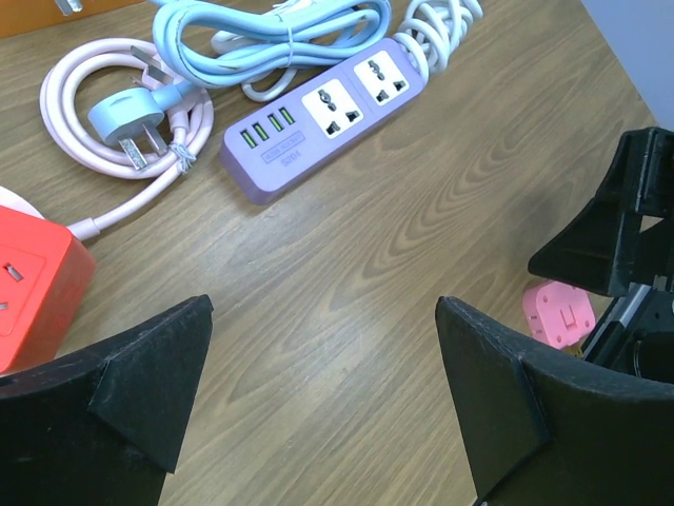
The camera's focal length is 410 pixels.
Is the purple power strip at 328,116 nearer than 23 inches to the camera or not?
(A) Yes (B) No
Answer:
A
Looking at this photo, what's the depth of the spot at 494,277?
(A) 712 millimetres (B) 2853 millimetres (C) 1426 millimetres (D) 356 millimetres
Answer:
D
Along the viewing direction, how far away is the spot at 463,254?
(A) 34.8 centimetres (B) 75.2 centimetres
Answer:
A
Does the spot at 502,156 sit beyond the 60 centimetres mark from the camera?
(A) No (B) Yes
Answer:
A
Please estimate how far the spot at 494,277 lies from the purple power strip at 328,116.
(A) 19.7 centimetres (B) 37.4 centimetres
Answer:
A
